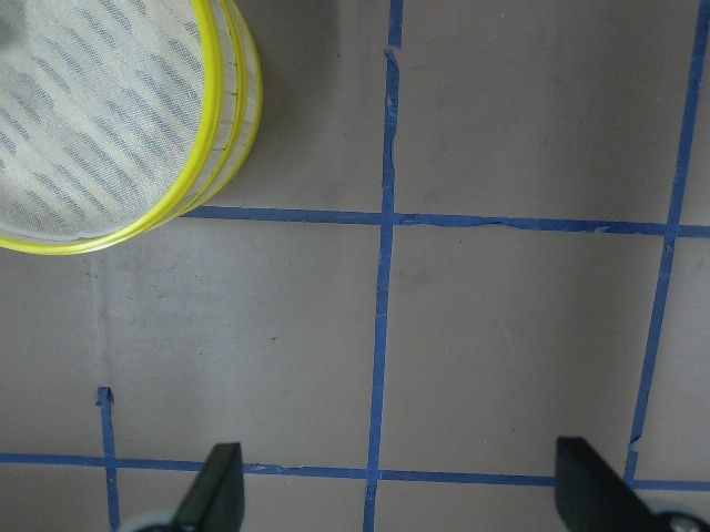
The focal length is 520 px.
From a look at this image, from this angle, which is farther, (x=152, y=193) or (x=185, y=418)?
(x=185, y=418)

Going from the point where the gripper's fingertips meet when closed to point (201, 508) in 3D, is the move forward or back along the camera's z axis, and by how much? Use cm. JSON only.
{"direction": "back", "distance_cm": 4.9}

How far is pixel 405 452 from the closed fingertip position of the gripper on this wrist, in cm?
33.6

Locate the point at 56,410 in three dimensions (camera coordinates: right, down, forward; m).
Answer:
(-0.276, 0.133, 0.472)

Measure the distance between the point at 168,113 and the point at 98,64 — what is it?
5.2 centimetres

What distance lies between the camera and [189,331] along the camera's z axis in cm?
45.3

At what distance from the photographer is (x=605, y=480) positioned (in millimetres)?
119

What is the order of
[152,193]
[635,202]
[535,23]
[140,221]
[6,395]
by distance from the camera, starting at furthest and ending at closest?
[6,395]
[635,202]
[535,23]
[152,193]
[140,221]

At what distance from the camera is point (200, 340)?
1.492 ft

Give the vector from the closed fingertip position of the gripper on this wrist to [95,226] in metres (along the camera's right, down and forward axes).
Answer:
(-0.185, -0.084, 0.181)

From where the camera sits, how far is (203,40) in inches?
11.23

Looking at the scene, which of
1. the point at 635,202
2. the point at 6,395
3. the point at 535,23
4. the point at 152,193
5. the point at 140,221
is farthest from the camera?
the point at 6,395

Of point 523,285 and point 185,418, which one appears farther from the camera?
point 185,418

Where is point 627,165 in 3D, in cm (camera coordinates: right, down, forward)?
(21.8, -8.1, 41.7)

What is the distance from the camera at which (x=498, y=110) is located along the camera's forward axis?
0.409 metres

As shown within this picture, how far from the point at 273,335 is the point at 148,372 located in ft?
0.392

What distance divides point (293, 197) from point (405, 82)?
12.8 centimetres

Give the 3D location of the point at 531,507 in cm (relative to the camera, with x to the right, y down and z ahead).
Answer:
(16.4, 22.7, 48.4)

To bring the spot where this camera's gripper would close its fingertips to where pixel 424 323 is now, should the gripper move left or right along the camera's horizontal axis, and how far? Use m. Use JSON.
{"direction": "right", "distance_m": 0.046}

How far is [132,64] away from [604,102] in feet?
1.134

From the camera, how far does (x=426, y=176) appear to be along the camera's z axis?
42.1 centimetres

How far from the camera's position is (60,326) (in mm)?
454

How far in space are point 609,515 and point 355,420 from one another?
1.211 ft

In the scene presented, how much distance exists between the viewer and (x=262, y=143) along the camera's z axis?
16.45 inches

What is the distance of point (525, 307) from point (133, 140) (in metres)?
0.330

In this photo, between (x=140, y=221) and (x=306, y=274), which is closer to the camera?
(x=140, y=221)

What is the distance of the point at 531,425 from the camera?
46.6 cm
